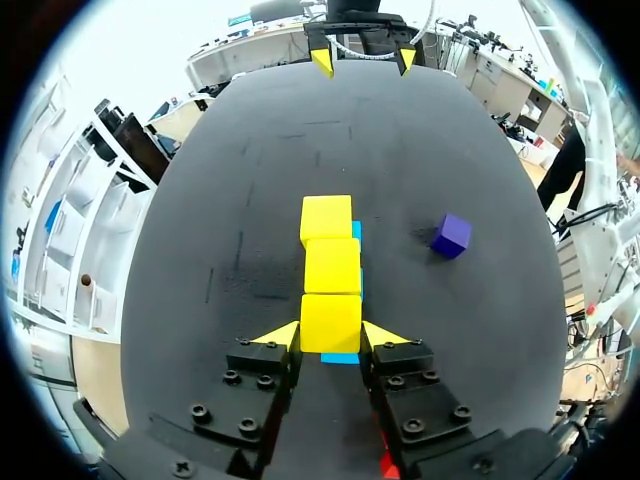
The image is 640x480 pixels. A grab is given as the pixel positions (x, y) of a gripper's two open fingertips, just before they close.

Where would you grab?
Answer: [[426, 228], [467, 250]]

